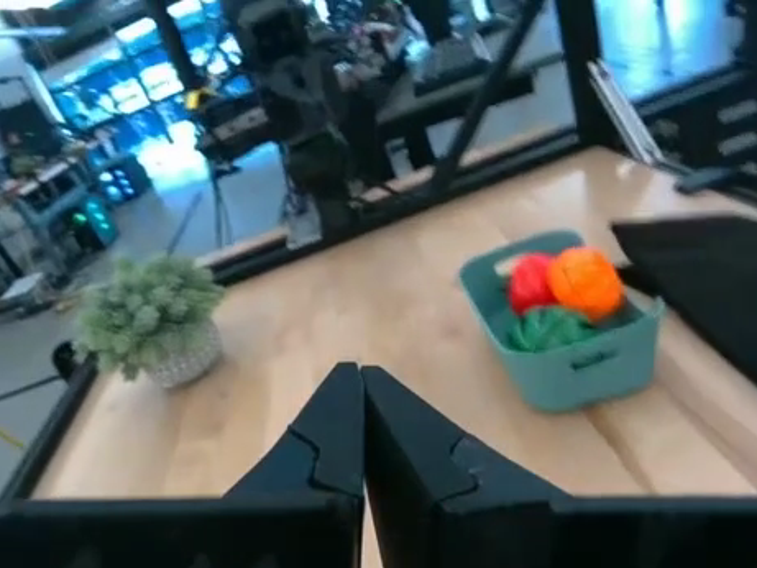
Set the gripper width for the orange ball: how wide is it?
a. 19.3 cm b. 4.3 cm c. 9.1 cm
b

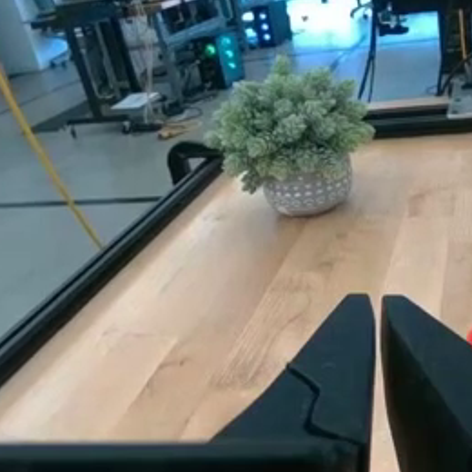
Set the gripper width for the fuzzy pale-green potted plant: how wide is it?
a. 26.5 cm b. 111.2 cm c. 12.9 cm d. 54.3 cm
c

